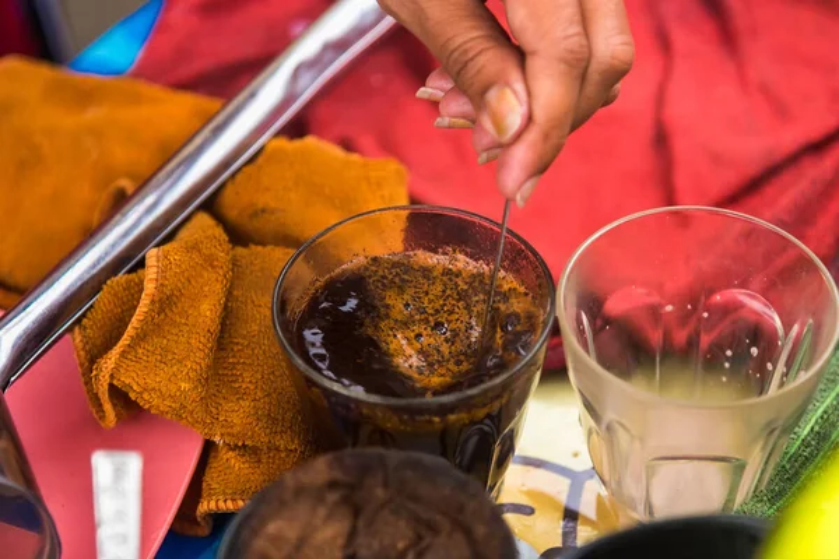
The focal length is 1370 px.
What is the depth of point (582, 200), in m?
0.520
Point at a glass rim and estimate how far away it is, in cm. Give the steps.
Position in the image: (417, 400)
Edge pixels: (274, 324), (554, 305)
Apparent size = √((554 - 274)² + (324 - 305)²) = 281 px
Actual size ≈ 7.6 cm
Distance from the camera = focal length · actual size / apparent size = 1370 · 7.6 / 281 = 37.1 cm
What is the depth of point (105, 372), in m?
0.412
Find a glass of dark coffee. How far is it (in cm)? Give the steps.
Position in the image: (417, 334)
Edge pixels: (288, 262), (526, 398)
Apparent size = √((526 - 288)² + (398 - 262)²) = 274 px
Actual size ≈ 8.1 cm
Distance from the camera = focal length · actual size / apparent size = 1370 · 8.1 / 274 = 40.5 cm
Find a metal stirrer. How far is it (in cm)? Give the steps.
Position in the image: (497, 267)
Edge pixels: (484, 338), (508, 200)
Apparent size = √((508 - 484)² + (338 - 200)²) = 140 px
Actual size ≈ 4.0 cm
Distance from the camera = focal length · actual size / apparent size = 1370 · 4.0 / 140 = 39.1 cm
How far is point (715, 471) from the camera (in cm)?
39.3
